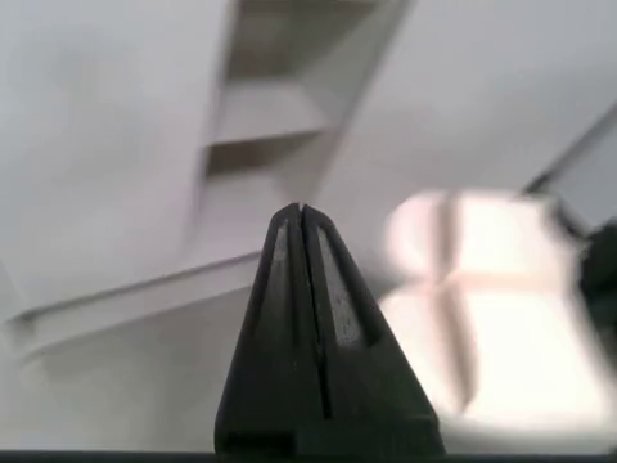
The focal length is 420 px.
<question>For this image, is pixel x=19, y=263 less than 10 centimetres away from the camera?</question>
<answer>No</answer>
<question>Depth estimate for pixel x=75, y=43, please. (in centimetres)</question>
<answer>Around 21.1 centimetres.</answer>
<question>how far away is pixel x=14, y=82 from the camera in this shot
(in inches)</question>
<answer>Looks like 8.2 inches.</answer>
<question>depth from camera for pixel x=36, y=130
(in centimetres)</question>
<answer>22.8 centimetres or so.</answer>
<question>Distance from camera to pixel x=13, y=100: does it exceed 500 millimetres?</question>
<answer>No</answer>
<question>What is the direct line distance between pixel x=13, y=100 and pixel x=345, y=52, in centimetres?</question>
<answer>It comes to 28.3 centimetres.</answer>
